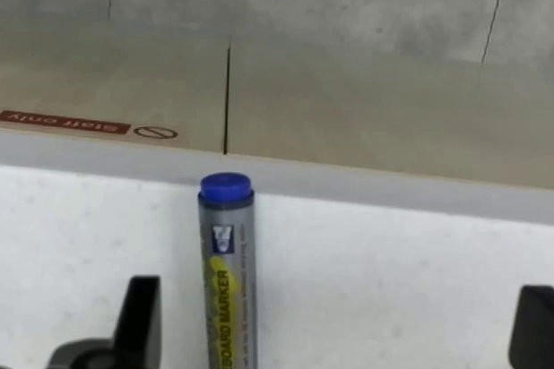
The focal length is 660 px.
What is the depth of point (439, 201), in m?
0.238
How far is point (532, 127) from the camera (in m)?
0.466
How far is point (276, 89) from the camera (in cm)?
50.3
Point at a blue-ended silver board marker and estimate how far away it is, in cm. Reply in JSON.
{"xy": [224, 189], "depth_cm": 20.9}
